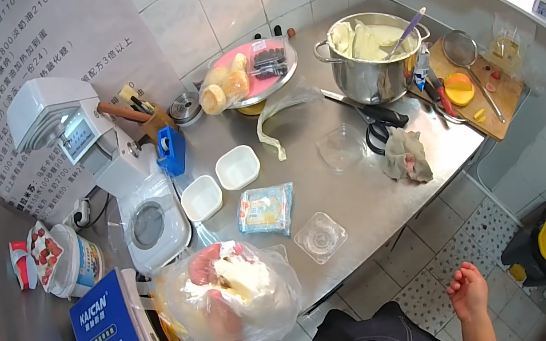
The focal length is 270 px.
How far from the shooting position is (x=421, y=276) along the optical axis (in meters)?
1.101

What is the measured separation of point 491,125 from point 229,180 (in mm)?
752

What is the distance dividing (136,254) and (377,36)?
92.0cm

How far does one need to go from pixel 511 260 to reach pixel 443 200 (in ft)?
1.699

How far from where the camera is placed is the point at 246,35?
0.909 m

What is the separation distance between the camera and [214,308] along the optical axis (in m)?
0.262

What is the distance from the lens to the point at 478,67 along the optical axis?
0.668 metres

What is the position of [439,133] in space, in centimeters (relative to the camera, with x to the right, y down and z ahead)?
(46.2, -10.8, 66.3)

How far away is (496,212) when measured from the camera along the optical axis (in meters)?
1.103

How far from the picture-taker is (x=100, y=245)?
84.5cm

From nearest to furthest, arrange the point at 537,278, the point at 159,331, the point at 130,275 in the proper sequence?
the point at 159,331
the point at 130,275
the point at 537,278

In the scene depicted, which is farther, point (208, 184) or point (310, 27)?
point (310, 27)

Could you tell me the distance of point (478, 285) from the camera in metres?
0.340

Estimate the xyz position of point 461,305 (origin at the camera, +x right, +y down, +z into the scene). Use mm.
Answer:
(319, 247, 355)

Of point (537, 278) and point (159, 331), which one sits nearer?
point (159, 331)

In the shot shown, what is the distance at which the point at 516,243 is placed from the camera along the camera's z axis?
94.9cm

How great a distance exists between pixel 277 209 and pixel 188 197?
273mm

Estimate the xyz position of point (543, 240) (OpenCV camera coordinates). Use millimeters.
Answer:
(993, 275, 618)

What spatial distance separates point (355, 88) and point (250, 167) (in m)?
0.346

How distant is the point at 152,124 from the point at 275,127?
397 mm

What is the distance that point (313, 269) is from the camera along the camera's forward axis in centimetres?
61.2

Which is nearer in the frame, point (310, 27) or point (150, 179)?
point (150, 179)

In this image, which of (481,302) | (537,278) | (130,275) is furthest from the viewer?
(537,278)
